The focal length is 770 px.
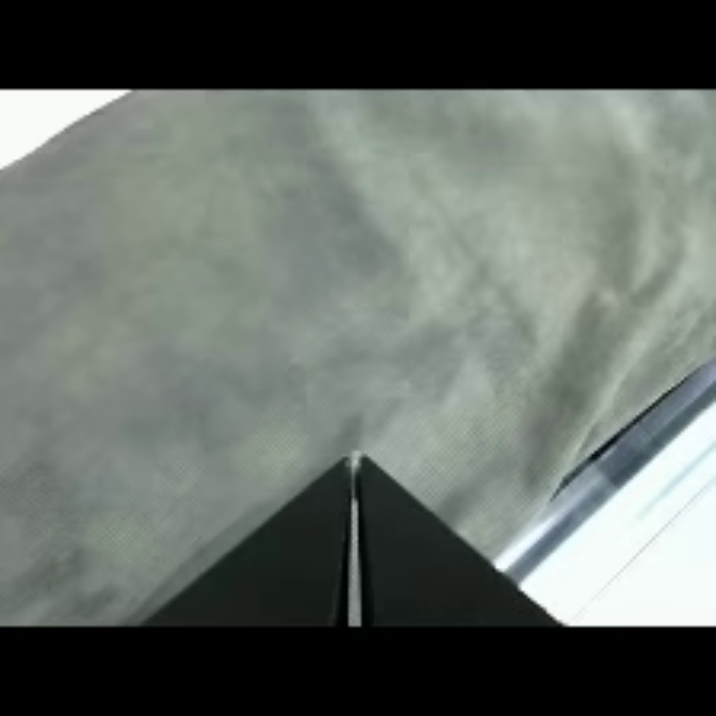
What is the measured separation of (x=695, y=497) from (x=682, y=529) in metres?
0.019

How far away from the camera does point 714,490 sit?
0.429 metres

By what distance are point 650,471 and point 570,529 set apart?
5.8 centimetres

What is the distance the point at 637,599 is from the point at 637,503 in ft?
0.170

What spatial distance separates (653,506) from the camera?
0.417 meters

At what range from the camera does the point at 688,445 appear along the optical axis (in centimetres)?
42.1

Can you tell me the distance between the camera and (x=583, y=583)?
15.64 inches

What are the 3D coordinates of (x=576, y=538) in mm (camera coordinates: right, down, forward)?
(125, 87, 397)

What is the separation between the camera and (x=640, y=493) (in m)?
0.410

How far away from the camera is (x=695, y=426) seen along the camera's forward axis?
420 millimetres

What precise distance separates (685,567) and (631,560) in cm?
3.9

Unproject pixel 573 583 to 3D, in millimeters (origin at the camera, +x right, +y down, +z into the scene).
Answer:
(124, 111, 398)

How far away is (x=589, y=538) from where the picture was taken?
0.398m

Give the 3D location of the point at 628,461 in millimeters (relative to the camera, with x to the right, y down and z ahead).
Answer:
(156, 49, 407)

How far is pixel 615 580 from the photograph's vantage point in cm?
40.5

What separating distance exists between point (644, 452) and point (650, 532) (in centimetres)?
4.4

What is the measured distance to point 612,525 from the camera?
40.3 centimetres

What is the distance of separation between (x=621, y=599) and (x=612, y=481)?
2.52 inches
